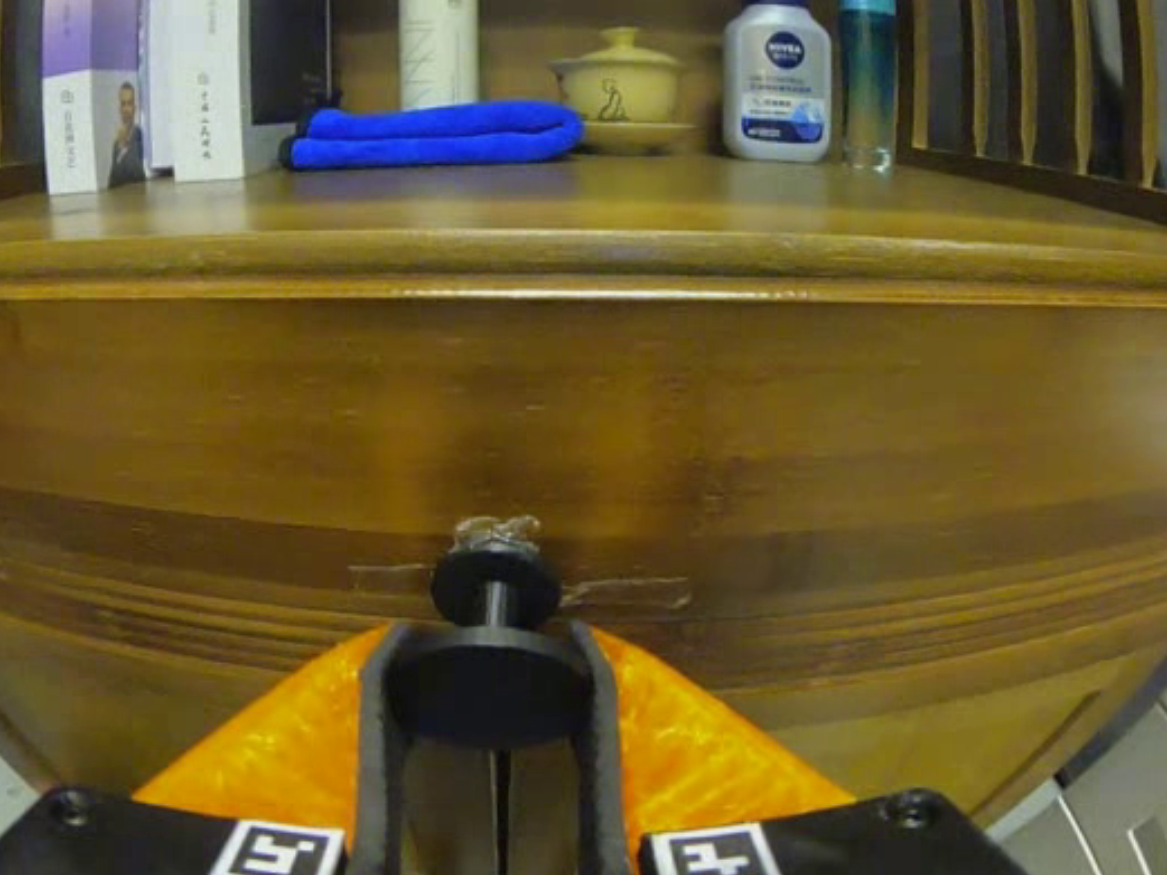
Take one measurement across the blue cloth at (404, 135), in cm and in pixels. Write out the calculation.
Actual size ≈ 13.2 cm
Opposite edges: (293, 140), (580, 129)
Size in pixels = √((580 − 293)² + (140 − 129)²) = 287 px
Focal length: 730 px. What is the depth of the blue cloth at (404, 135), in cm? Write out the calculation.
Depth = focal length × actual size / size in pixels = 730 × 13.2 / 287 = 33.6 cm
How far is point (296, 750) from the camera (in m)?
0.09
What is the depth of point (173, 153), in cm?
29.1
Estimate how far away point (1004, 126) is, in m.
0.33
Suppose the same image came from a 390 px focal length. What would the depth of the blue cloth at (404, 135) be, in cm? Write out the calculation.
Depth = focal length × actual size / size in pixels = 390 × 13.2 / 287 = 17.9 cm
